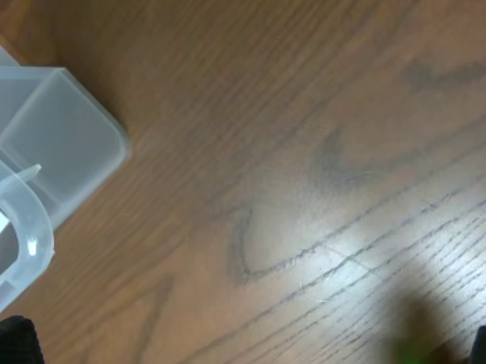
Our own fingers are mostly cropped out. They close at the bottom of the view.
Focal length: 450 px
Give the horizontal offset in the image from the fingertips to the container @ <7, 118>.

Roughly 0.161 meters to the left for the container @ <7, 118>.

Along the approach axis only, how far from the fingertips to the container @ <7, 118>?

0.218 meters from the fingertips.

